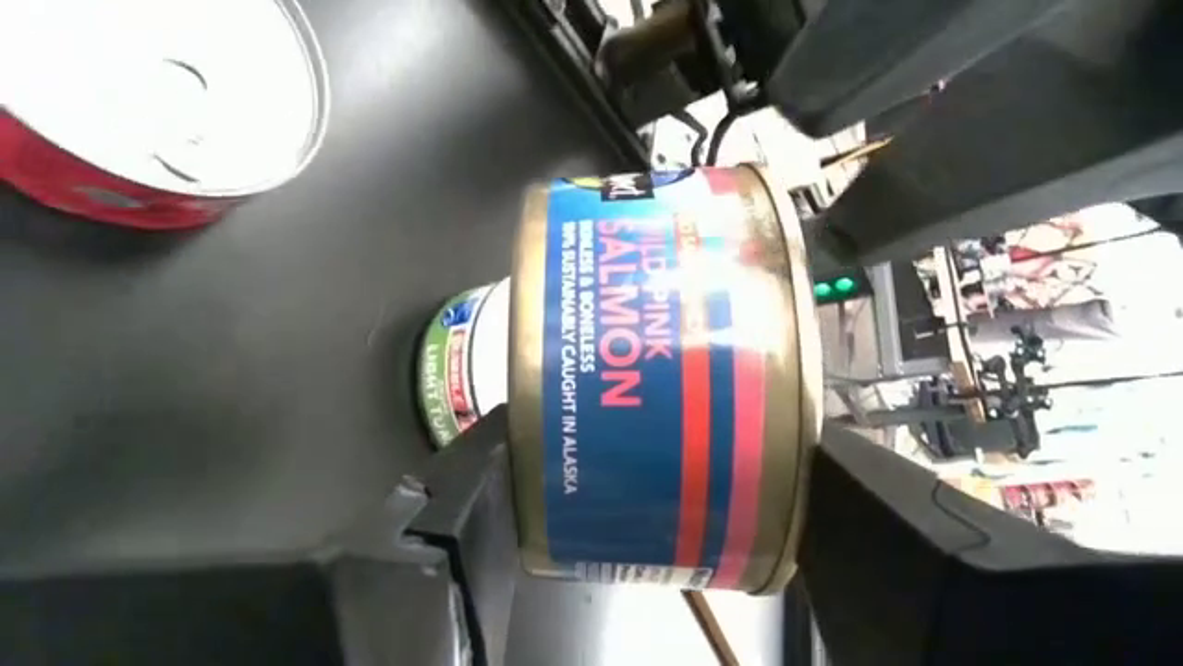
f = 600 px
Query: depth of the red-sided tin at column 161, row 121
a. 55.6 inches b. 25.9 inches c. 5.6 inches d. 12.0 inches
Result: c
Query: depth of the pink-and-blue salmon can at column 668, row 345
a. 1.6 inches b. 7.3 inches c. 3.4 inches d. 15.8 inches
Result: c
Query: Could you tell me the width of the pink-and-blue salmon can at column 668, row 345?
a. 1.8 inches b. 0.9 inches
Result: a
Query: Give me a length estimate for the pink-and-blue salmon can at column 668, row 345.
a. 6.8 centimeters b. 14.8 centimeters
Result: a
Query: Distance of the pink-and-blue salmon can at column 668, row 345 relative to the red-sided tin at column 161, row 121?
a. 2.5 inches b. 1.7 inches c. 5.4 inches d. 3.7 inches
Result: c
